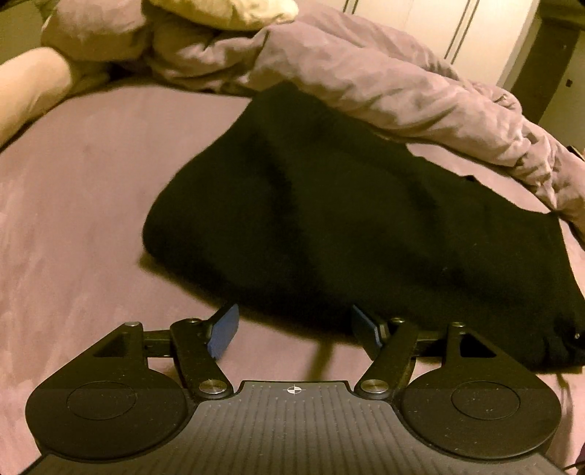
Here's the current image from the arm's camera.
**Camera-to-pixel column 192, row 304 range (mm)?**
176 mm.

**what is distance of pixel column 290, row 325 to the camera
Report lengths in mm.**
183 mm.

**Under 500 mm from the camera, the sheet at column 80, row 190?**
Yes.

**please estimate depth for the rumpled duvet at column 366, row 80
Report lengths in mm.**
406 mm.

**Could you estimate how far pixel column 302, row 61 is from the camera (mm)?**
386 mm.

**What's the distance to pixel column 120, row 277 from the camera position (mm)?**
173 mm.

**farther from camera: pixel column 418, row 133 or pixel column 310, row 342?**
Pixel column 418, row 133.

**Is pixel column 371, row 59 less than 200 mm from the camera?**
No.

